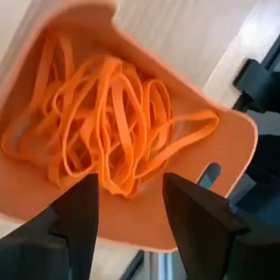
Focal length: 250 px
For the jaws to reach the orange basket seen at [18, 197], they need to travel 0.055m to the left, 0.015m down and 0.014m forward.
